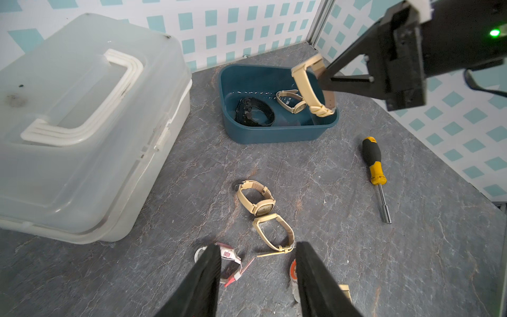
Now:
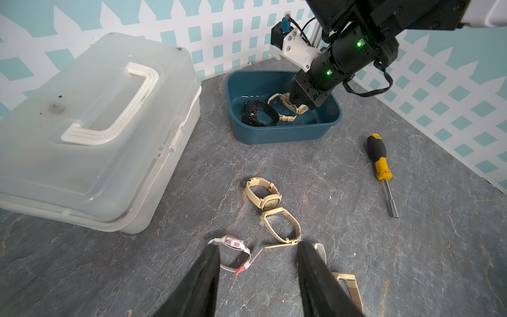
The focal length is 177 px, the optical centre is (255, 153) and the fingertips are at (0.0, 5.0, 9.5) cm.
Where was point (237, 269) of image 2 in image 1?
[227, 279]
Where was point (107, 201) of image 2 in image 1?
[78, 211]
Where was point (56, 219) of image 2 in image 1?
[16, 230]
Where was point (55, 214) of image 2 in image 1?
[14, 225]
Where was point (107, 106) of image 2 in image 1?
[80, 99]
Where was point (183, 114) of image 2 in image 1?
[171, 111]
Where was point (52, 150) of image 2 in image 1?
[10, 150]
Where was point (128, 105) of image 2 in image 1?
[106, 99]
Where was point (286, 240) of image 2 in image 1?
[279, 248]
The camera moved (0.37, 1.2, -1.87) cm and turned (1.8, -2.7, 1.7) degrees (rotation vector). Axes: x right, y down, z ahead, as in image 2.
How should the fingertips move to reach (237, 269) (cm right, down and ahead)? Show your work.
Match in image 1: (227, 279)
Lens distortion: small
Corrected for the turn = (227, 279) rotated by (-1.8, 2.7, -1.7) degrees = (239, 287)
Shift in y = 287 - 269 = 18 px
Pixels from centre = 287 - 153 = 134 px
Depth = (focal length * move down - pixels from centre * move ahead) / shift = (177 * 1.2 - 134 * (-1.87)) / 18 = (212.4 - (-250.58)) / 18 = 462.98 / 18 = 25.7 cm
Right of the camera: about -2.7 cm
Down from the camera: about 15.7 cm
Offset = (right, down, depth) - fingertips = (-2.7, 15.7, 25.7) - (0.0, 5.0, 9.5) = (-2.7, 10.7, 16.2) cm
If I closed now, would that point be between the fingertips? no
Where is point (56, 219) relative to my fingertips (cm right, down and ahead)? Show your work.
Match in image 1: (16, 230)
Lens distortion: small
Corrected for the turn = (16, 230) rotated by (-1.8, 2.7, -1.7) degrees = (37, 239)
Shift in y = 239 - 219 = 20 px
Pixels from centre = 239 - 153 = 86 px
Depth = (focal length * move down - pixels from centre * move ahead) / shift = (177 * 1.2 - 86 * (-1.87)) / 20 = (212.4 - (-160.82)) / 20 = 373.22 / 20 = 18.7 cm
Right of the camera: about -21.1 cm
Down from the camera: about 6.5 cm
Offset = (right, down, depth) - fingertips = (-21.1, 6.5, 18.7) - (0.0, 5.0, 9.5) = (-21.1, 1.5, 9.2) cm
If I closed now, would that point be between the fingertips? no
